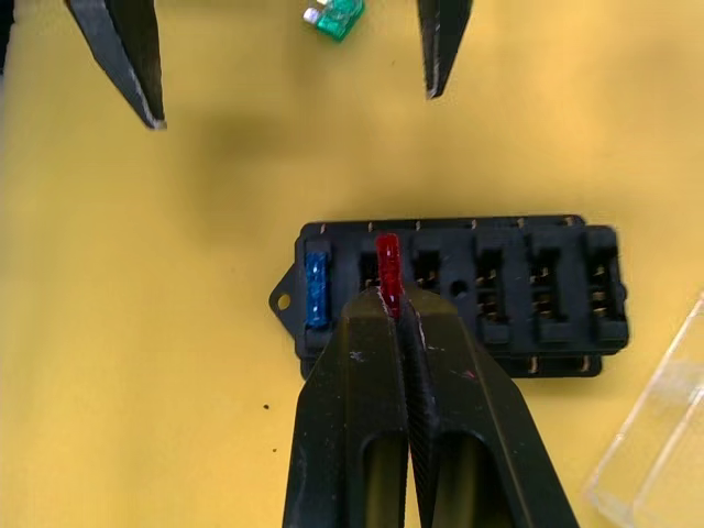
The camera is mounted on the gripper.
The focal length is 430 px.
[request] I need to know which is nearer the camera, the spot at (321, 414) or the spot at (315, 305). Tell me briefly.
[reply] The spot at (321, 414) is closest.
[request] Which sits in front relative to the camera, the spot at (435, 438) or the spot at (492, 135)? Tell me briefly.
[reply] Pretty sure it's the spot at (435, 438).
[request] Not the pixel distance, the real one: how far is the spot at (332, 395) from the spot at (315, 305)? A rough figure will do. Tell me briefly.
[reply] About 2 in, straight-line.
